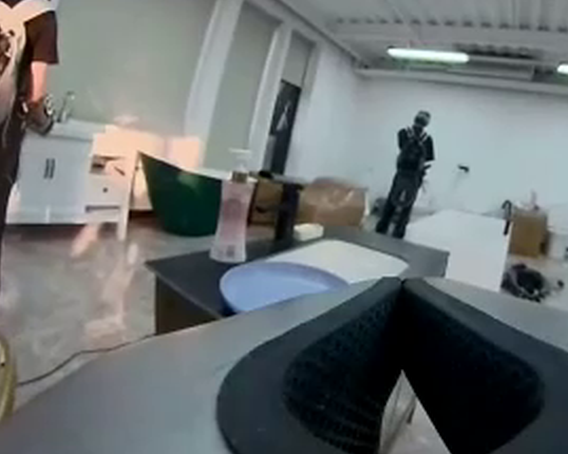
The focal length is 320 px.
Input: ok so the plate at (273, 284) and the spot at (531, 100), which one is further away from the camera in this shot
(Use "null" if it's out of view.)
Output: the spot at (531, 100)
Input: Given 2 m, is the spot at (336, 15) nearer the camera than that?
Output: nope
